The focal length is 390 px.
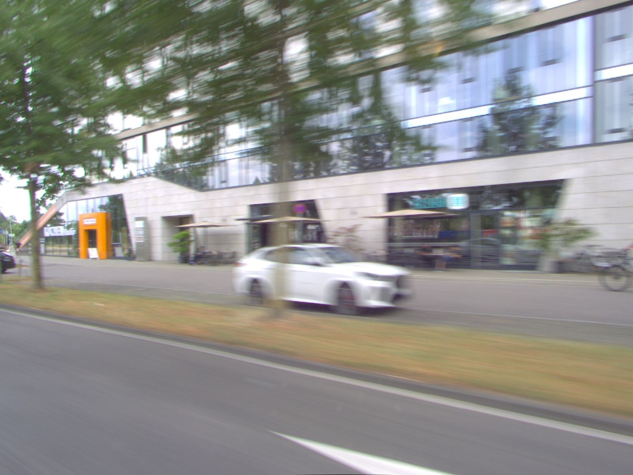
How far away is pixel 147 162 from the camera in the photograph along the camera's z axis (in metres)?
33.6

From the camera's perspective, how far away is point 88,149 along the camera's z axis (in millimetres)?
11802

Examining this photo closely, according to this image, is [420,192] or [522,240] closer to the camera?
[522,240]

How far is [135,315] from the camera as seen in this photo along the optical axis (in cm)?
819

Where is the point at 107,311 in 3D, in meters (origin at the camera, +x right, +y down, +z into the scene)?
(-4.49, 1.55, 8.69)

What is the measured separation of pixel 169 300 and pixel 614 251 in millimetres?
15898

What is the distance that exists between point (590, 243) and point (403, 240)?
8705 millimetres

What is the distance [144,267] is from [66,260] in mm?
13799

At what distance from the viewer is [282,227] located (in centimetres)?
703

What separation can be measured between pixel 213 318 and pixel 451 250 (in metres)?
14.3

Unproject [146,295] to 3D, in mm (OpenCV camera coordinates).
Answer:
(-5075, 1682, 11980)

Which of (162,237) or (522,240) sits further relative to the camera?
(162,237)

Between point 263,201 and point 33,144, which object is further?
point 263,201

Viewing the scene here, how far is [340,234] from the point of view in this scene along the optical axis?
21.6m

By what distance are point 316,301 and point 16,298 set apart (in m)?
8.38

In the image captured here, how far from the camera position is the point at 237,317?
307 inches

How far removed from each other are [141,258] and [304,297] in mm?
26488

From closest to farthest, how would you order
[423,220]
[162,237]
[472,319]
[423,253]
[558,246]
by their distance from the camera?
[472,319], [558,246], [423,253], [423,220], [162,237]

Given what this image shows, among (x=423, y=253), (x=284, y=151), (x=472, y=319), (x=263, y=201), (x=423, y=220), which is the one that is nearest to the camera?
(x=284, y=151)

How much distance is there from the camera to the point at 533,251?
52.9 ft

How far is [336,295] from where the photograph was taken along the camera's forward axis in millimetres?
8453

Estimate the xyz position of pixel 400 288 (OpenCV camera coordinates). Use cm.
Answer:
(187, 108, 843)

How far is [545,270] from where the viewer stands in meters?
15.7
